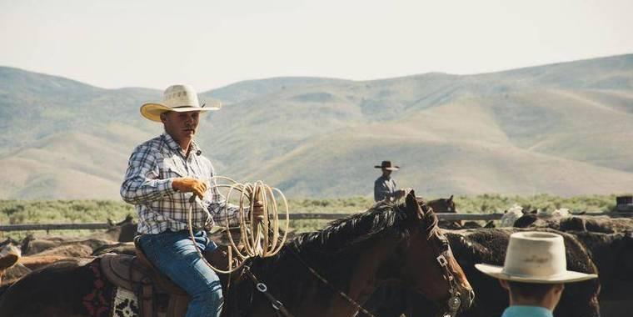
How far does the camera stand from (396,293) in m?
16.4

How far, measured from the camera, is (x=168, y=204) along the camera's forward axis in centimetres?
1034

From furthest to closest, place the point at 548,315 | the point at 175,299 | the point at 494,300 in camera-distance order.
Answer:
the point at 494,300 > the point at 175,299 > the point at 548,315

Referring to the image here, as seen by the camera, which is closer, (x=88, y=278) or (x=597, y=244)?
(x=88, y=278)

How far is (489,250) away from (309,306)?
18.4 ft

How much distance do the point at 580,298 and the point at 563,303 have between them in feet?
0.63

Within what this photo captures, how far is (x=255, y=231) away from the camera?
36.5 ft

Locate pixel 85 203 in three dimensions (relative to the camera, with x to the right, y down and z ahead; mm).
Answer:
(-10760, 2113, 71320)

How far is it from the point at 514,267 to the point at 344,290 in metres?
4.59

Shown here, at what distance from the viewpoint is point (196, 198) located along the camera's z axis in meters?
10.6

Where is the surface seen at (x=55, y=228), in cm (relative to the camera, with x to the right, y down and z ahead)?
(-559, 149, 3279)

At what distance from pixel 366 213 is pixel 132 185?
2.00 metres

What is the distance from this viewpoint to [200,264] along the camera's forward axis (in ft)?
33.9

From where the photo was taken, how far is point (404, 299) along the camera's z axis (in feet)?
53.8

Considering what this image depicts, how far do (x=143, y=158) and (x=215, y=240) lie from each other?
332 inches

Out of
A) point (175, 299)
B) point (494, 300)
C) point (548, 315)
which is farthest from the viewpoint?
point (494, 300)

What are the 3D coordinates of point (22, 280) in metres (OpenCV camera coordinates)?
(-2.06, 0.86, 10.75)

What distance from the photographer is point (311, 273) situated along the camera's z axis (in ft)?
35.9

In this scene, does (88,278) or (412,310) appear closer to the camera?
(88,278)

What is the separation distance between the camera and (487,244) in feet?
53.1

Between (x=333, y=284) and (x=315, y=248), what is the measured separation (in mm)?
345

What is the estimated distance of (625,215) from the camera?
28932 millimetres

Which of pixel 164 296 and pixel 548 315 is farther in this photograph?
pixel 164 296
